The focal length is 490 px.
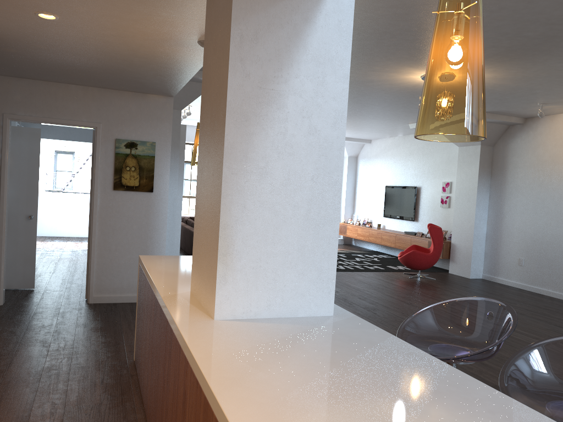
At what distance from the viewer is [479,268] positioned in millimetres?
9356

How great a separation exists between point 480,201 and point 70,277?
7278 mm

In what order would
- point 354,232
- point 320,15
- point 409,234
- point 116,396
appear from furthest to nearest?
point 354,232
point 409,234
point 116,396
point 320,15

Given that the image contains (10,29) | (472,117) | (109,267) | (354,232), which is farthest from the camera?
(354,232)

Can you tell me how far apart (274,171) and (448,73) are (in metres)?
1.32

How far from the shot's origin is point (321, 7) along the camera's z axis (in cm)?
229

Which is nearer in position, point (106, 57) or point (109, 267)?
point (106, 57)

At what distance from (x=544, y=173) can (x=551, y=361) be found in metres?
7.32

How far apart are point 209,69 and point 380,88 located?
15.8 feet

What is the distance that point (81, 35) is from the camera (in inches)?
141

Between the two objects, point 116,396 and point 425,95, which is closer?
point 425,95

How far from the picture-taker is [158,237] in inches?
234

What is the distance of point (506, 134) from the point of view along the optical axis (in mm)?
9002

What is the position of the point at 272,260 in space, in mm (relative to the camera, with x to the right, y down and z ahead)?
(-40, 230, 2281)

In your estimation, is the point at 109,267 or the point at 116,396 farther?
the point at 109,267

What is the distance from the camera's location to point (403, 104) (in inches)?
316

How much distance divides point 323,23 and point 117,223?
13.8 ft

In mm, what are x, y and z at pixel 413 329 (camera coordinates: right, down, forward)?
(638, 577, 2362)

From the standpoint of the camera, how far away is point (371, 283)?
26.8 ft

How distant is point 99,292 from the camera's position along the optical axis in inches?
226

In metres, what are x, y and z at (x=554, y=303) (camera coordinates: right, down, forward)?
(4.15, 1.41, 7.41)

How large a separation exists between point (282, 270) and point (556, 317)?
5.68 metres

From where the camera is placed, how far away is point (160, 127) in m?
5.86
